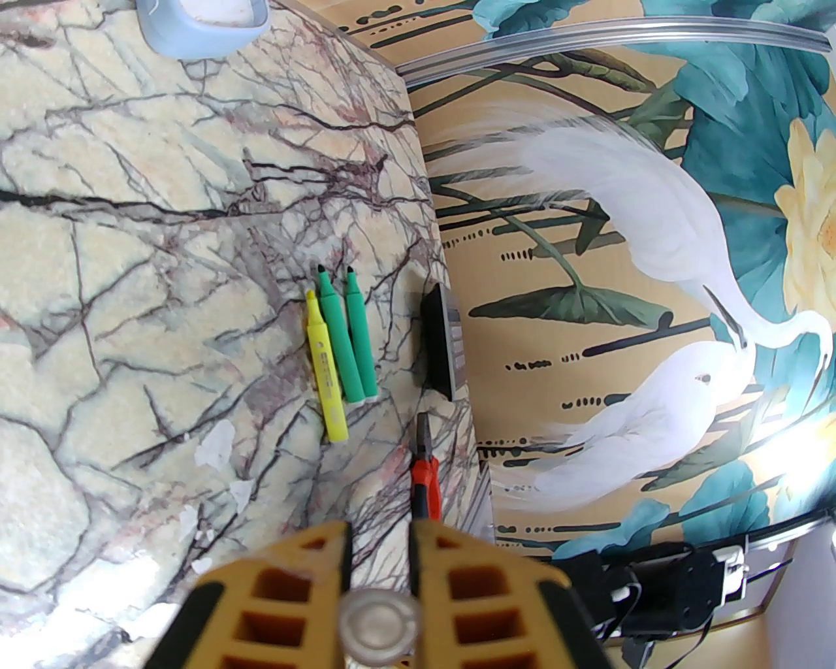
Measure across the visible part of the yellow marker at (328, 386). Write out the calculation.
True size ≈ 11.9 cm
Edges: (309, 291), (339, 441)
Size in the image = √((339 − 309)² + (441 − 291)²) = 153 px
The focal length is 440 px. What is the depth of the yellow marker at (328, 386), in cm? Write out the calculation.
Depth = focal length × true size / size in the image = 440 × 11.9 / 153 = 34.2 cm
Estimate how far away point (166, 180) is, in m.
0.222
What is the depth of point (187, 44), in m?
0.206
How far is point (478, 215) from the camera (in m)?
0.703
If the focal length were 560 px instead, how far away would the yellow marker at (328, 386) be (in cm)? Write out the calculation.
Depth = focal length × true size / size in the image = 560 × 11.9 / 153 = 43.6 cm
